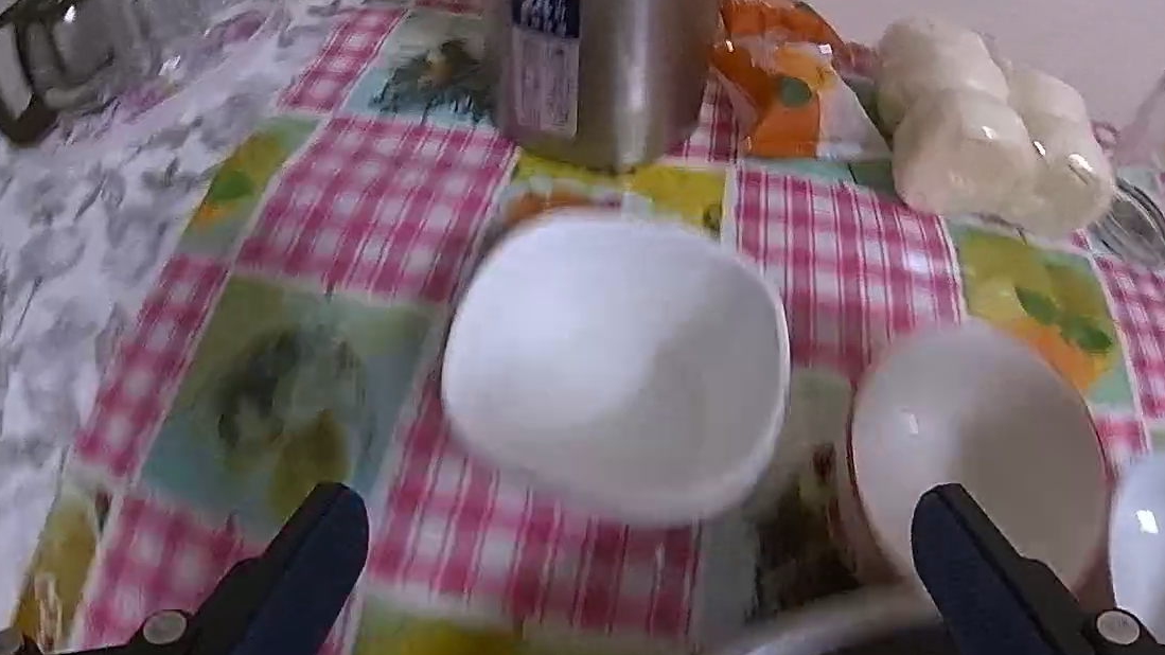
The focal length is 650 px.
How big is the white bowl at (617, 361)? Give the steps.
Actual size ≈ 11.1 cm
Edge pixels: (461, 301), (780, 423)
Apparent size = √((780 − 461)² + (423 − 301)²) = 342 px
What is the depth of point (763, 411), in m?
0.201
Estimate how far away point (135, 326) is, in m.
0.258
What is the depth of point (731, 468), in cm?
18.9
